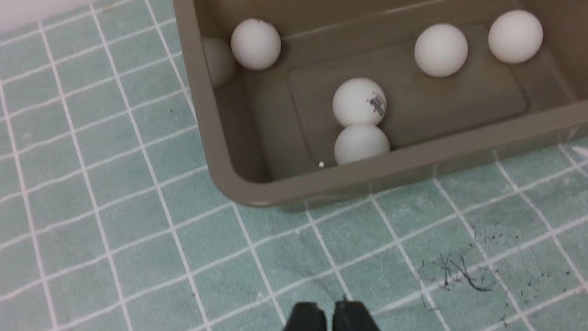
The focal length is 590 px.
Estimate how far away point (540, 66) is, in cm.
46.1
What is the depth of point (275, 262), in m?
0.402
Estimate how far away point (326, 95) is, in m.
0.462
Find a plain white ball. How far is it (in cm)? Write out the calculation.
Position in the image: (516, 32)
Endpoints: (497, 18), (533, 55)
Size in the image = sqrt((533 - 497)^2 + (55 - 18)^2) = 52 px
Physical size ≈ 3.9 cm
Distance = focal length * physical size / size in the image = 590 * 3.9 / 52 = 44.2 cm
